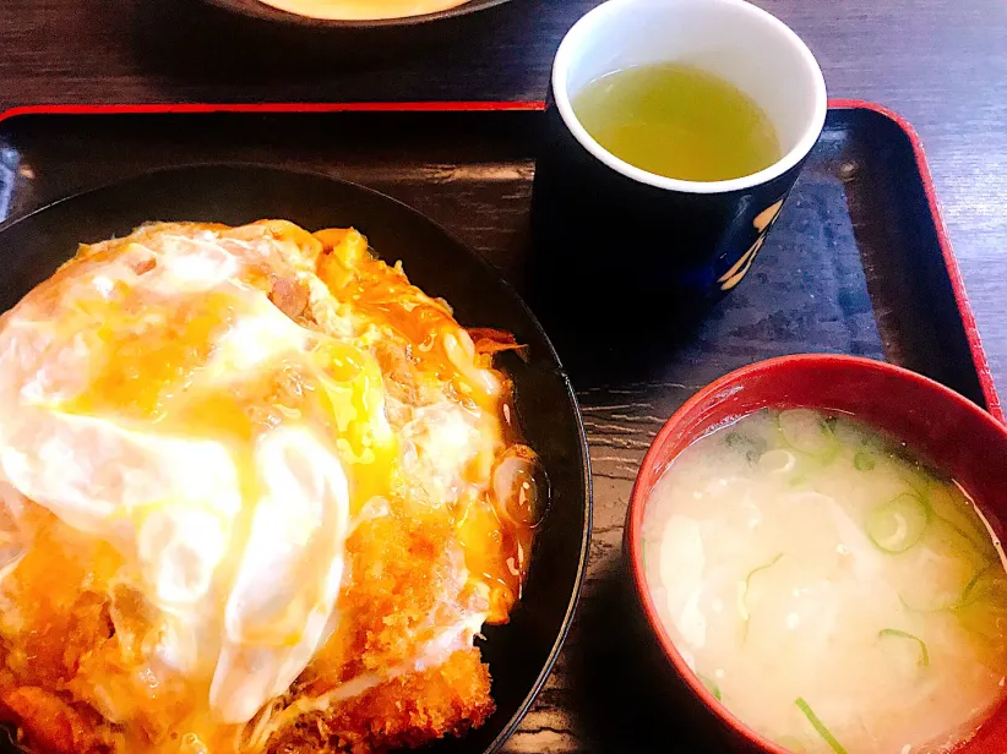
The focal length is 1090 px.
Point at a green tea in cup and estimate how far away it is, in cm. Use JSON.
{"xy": [679, 123], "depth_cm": 34.2}
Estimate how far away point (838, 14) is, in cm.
44.9
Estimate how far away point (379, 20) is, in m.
0.40
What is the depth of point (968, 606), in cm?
28.3
